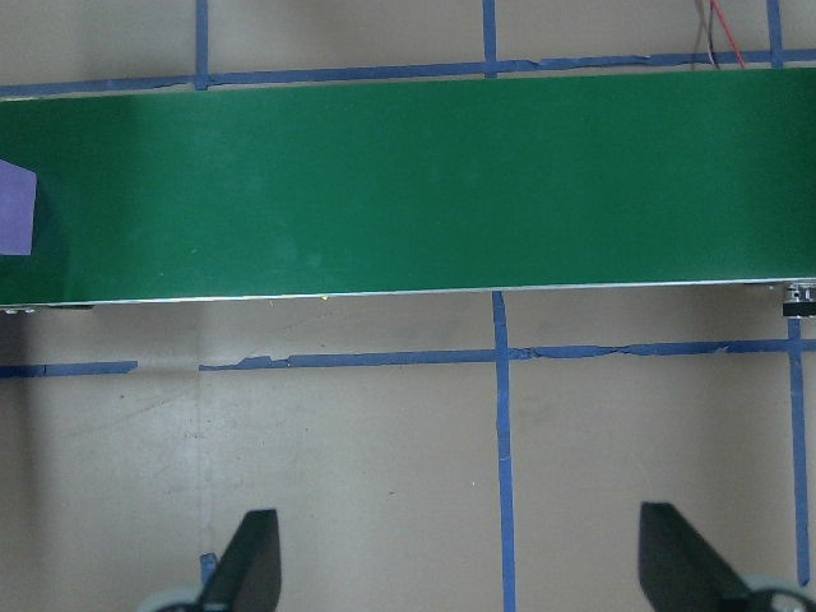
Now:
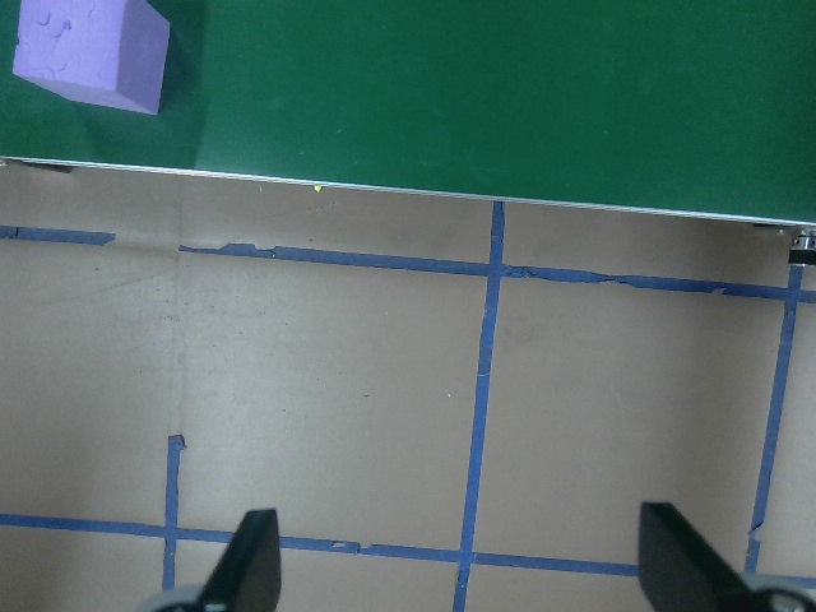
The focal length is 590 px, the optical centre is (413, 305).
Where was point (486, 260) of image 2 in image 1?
[492, 346]
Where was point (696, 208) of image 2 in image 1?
[683, 278]
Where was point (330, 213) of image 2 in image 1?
[339, 319]
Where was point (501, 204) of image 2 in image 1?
[500, 293]
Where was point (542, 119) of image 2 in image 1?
[526, 213]
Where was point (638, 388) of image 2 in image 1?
[658, 455]
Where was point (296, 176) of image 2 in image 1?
[304, 292]
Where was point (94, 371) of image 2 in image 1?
[125, 497]
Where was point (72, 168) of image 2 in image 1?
[92, 307]
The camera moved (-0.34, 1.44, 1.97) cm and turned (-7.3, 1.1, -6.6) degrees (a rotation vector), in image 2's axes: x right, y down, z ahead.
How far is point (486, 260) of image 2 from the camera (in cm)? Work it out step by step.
Match in image 1: (492, 346)
Lens distortion: small
With the camera's turn undone = (492, 346) rotated by (7.3, -1.1, 6.6) degrees = (479, 279)
Disparity in y = 279 − 260 = 19 px
Pixels from centre = 279 − 305 = -26 px
Depth = (focal length × move down − pixels from centre × move ahead) / disparity = (590 × 1.44 − (-26) × 1.97) / 19 = (849.6 − (-51.22)) / 19 = 900.82 / 19 = 47.4 cm
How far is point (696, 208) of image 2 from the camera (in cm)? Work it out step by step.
Match in image 1: (683, 278)
Lens distortion: small
With the camera's turn undone = (683, 278) rotated by (7.3, -1.1, 6.6) degrees = (678, 233)
Disparity in y = 233 − 208 = 25 px
Pixels from centre = 233 − 305 = -72 px
Depth = (focal length × move down − pixels from centre × move ahead) / disparity = (590 × 1.44 − (-72) × 1.97) / 25 = (849.6 − (-141.84)) / 25 = 991.44 / 25 = 39.7 cm
